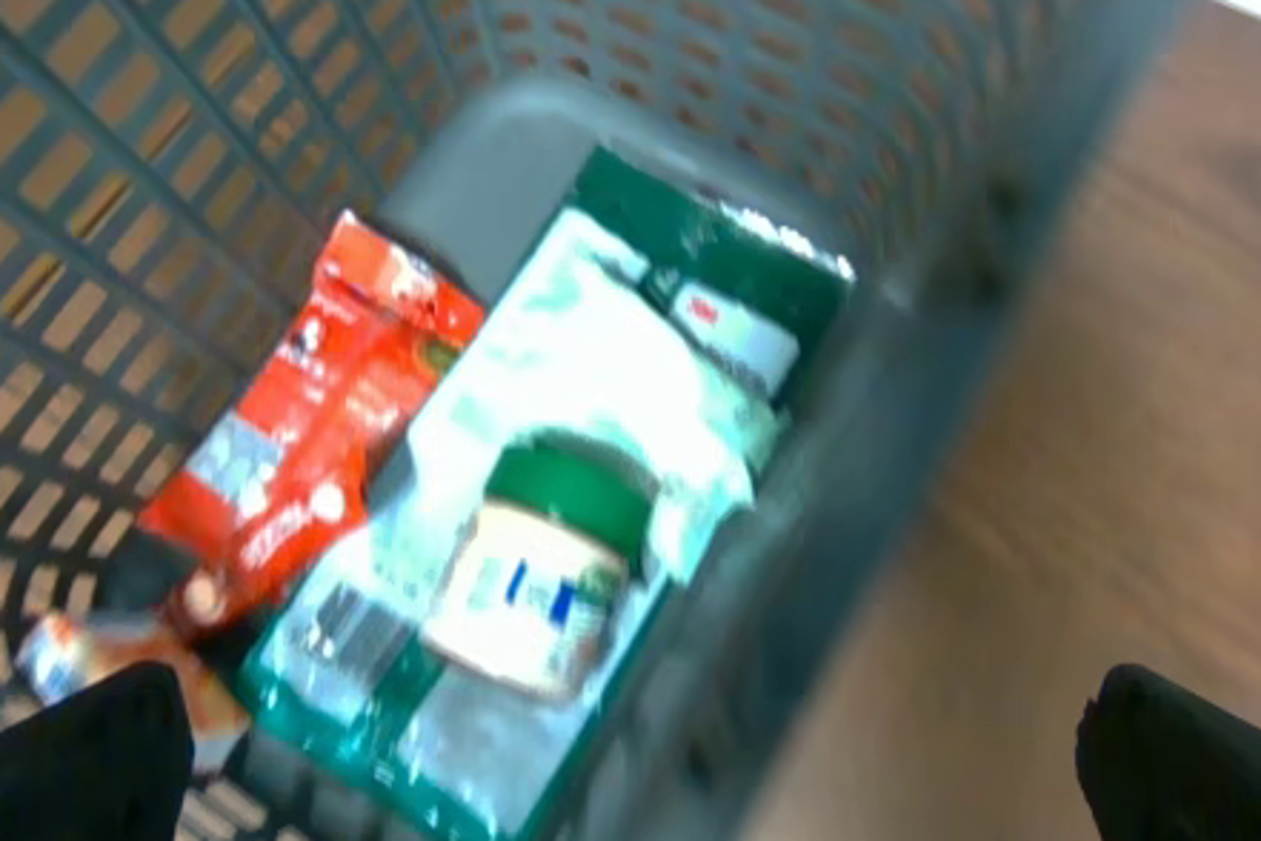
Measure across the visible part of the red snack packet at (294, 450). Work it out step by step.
Physical size ≈ 18.6 cm
Endpoints: (176, 625), (421, 263)
Apparent size = √((421 - 176)² + (625 - 263)²) = 437 px
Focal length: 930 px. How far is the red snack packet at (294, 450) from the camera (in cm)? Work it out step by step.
Depth = focal length × physical size / apparent size = 930 × 18.6 / 437 = 39.6 cm
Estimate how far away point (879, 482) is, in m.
0.17
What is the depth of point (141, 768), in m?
0.09
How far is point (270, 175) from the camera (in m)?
0.36
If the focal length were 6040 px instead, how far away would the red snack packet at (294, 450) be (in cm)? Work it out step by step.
Depth = focal length × physical size / apparent size = 6040 × 18.6 / 437 = 257.1 cm
